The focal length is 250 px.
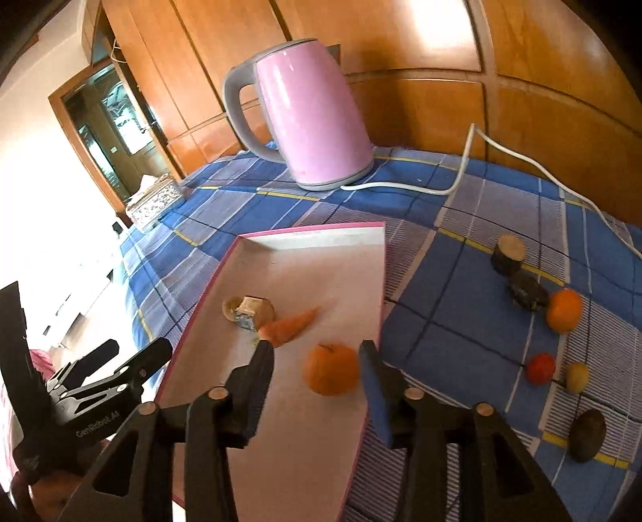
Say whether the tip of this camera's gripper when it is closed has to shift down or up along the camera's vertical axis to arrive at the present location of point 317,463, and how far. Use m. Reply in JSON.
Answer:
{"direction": "down", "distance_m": 0.093}

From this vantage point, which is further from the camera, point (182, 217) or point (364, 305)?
point (182, 217)

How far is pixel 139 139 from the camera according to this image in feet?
9.174

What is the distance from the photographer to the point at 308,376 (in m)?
0.157

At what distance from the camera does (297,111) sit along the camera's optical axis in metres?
0.282

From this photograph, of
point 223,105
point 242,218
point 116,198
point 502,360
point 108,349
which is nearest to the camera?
point 502,360

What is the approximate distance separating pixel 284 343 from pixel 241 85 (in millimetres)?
361

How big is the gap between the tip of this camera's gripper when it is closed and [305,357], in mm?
77

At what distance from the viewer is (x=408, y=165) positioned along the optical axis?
35.0cm

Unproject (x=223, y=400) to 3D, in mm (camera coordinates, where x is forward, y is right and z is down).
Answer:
(70, -30, 39)

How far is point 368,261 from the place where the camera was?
0.246 metres

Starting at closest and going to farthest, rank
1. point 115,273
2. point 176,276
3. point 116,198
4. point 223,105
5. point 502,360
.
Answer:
point 502,360
point 176,276
point 115,273
point 223,105
point 116,198

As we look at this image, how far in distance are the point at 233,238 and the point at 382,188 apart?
23.7 cm

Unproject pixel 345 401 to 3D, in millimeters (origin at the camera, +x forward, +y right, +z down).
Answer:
(166, 22, 89)

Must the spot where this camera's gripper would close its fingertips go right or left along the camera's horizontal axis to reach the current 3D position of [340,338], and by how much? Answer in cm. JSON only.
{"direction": "right", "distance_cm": 2.0}

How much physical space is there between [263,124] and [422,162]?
1.660 ft

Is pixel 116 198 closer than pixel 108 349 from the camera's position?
No

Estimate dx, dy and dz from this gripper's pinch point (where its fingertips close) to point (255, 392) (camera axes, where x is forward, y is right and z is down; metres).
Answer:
(-0.050, -0.022, 0.003)

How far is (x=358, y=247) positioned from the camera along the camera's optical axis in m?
0.262

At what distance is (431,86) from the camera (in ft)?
0.930

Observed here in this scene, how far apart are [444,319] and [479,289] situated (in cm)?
5.0

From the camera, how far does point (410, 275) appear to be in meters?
0.223

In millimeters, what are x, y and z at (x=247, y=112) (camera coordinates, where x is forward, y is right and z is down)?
(605, -208, -510)

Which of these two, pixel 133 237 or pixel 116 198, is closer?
pixel 133 237

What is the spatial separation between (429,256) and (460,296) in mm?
55

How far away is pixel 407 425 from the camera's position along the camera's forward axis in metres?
0.061

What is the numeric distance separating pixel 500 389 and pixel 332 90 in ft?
1.261
